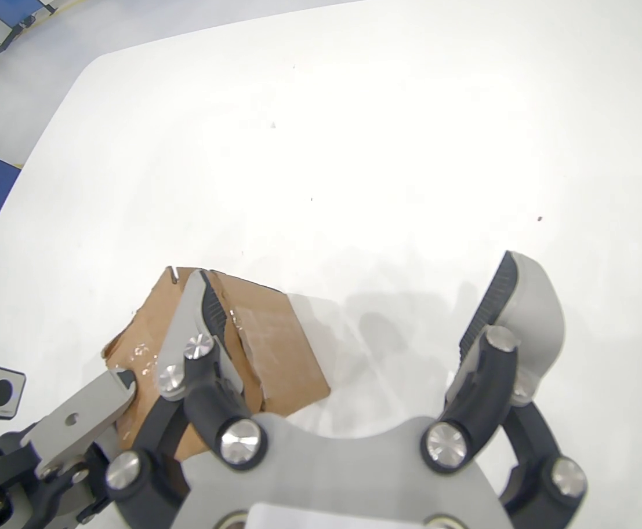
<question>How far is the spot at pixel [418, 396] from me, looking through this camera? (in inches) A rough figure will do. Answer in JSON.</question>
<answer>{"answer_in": 7}</answer>
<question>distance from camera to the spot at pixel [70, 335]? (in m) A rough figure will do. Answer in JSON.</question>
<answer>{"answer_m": 0.30}</answer>
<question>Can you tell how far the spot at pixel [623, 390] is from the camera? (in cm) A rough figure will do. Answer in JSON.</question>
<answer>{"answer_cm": 13}</answer>
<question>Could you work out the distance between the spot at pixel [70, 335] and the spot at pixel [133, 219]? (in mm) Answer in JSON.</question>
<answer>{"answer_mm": 139}</answer>
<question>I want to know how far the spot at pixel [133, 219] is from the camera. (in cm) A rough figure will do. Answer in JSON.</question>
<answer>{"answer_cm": 32}</answer>
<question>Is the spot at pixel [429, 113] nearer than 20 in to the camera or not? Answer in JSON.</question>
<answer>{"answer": true}</answer>
